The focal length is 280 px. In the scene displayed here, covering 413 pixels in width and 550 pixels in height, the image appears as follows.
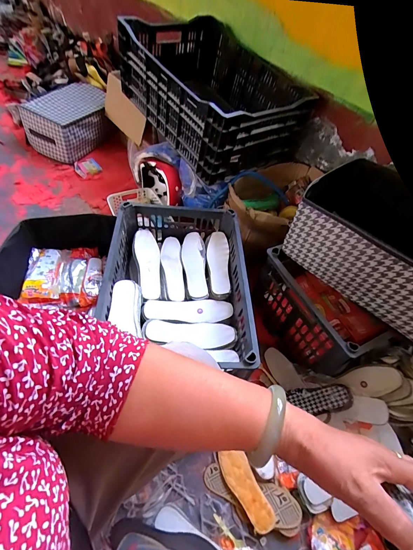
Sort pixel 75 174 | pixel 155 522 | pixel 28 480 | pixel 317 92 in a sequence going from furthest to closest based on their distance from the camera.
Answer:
pixel 75 174 > pixel 317 92 > pixel 155 522 > pixel 28 480

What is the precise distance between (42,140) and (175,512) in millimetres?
1565

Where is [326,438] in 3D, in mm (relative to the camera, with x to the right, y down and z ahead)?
(101, 138, 237)

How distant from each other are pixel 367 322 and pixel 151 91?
1.00 m

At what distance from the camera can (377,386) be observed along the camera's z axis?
26.48 inches

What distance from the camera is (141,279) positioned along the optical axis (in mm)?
771

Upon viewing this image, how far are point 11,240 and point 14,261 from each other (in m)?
0.07

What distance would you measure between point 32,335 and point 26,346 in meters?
0.01

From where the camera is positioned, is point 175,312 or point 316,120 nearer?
point 175,312

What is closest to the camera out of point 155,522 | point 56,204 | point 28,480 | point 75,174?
point 28,480

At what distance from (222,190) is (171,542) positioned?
93.7 cm

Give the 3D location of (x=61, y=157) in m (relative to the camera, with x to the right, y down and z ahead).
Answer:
(-0.729, -0.592, 1.408)

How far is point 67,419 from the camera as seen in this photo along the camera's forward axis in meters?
0.25

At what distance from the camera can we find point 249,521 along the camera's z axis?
0.62 m

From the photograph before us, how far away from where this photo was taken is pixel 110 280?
0.68 m

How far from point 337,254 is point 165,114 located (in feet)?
2.29

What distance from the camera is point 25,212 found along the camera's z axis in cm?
117.4

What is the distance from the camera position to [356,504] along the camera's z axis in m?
0.20

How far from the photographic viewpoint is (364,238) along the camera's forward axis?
584 millimetres

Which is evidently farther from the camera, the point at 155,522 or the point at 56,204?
the point at 56,204

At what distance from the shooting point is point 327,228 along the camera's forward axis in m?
0.63

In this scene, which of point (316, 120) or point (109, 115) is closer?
point (316, 120)

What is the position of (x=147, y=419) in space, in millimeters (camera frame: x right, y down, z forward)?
(-55, 134, 259)
